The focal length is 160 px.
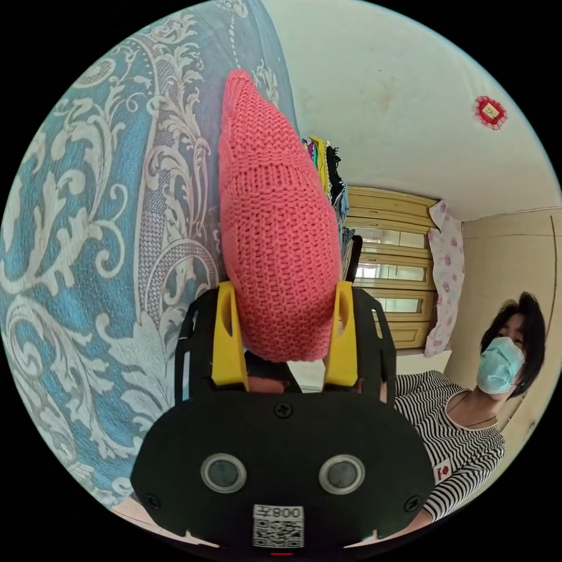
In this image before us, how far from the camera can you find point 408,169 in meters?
1.035

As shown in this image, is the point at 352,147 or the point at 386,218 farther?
the point at 386,218

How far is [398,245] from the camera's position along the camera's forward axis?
1.599 m

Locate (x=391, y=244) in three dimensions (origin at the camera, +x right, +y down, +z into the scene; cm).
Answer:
(121.8, -46.2, 161.7)

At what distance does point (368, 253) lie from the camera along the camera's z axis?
5.562 feet

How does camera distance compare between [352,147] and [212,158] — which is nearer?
[212,158]

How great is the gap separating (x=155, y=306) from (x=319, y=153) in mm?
1009

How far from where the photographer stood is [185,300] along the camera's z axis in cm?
11.7

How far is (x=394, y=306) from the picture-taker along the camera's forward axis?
1.726 metres

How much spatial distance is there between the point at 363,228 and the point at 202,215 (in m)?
1.884

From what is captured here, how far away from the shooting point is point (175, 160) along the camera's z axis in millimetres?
86

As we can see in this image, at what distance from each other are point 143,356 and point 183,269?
0.069 meters

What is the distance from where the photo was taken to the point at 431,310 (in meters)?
1.600

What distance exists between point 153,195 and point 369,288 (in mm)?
2002

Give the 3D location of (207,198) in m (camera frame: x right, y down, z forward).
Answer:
(-0.070, -0.079, 0.128)

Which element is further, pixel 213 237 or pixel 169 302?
pixel 213 237

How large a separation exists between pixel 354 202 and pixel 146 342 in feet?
6.540

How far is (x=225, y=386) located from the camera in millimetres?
62

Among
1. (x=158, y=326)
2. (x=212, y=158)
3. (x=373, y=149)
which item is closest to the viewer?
(x=158, y=326)

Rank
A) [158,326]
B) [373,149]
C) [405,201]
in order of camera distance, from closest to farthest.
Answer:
1. [158,326]
2. [373,149]
3. [405,201]

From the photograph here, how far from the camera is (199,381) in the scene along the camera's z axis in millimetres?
61

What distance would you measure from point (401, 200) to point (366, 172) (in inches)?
23.82

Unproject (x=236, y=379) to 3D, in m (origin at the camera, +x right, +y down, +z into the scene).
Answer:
(-0.021, 0.041, 0.064)
